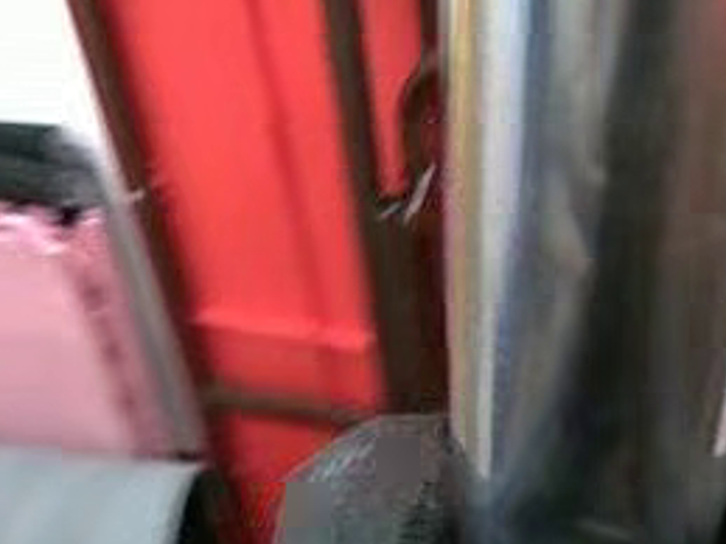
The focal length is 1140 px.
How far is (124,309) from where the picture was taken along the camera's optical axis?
972mm

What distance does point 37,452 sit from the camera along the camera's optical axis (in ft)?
3.082

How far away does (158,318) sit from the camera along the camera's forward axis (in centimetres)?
86.3

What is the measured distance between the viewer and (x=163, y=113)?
0.780m

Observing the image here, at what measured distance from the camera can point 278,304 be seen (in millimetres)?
813

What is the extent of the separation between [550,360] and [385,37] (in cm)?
58.4

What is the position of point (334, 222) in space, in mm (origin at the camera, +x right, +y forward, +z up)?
(-18, 757, 31)

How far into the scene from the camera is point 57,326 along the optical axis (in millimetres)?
923

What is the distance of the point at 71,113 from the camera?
2.951ft

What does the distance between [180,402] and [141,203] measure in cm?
17.5

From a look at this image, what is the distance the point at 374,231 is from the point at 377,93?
0.078 metres

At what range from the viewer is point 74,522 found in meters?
0.859

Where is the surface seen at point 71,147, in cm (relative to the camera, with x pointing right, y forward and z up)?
(-22.7, 91.4, 9.6)

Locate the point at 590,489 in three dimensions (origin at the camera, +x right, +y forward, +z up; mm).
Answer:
(13, 63, -12)

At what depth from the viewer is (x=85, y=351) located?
925 mm
